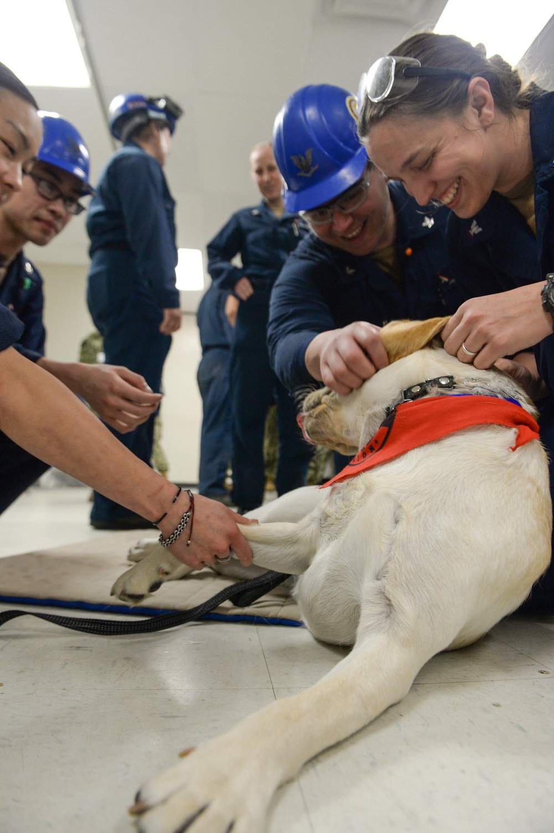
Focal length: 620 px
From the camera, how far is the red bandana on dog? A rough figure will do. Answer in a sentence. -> The photo places the red bandana on dog at a depth of 76 centimeters.
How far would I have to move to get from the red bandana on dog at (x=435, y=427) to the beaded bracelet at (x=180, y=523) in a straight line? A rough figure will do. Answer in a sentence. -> Measured point to point, the red bandana on dog at (x=435, y=427) and the beaded bracelet at (x=180, y=523) are 34 centimeters apart.
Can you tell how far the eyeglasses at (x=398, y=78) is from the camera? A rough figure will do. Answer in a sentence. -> The eyeglasses at (x=398, y=78) lie at roughly 88 centimeters from the camera.
